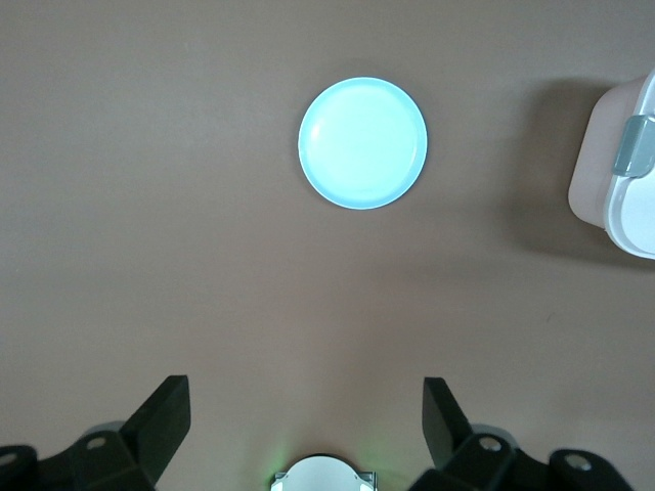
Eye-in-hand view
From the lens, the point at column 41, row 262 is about 25.5 inches away.
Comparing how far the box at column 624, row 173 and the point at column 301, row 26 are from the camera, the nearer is the box at column 624, row 173.
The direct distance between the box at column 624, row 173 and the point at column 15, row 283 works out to 35.2 inches.
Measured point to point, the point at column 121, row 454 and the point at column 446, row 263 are 22.9 inches apart.
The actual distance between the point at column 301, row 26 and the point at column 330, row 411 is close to 24.4 inches.
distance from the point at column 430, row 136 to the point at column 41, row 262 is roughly 25.8 inches
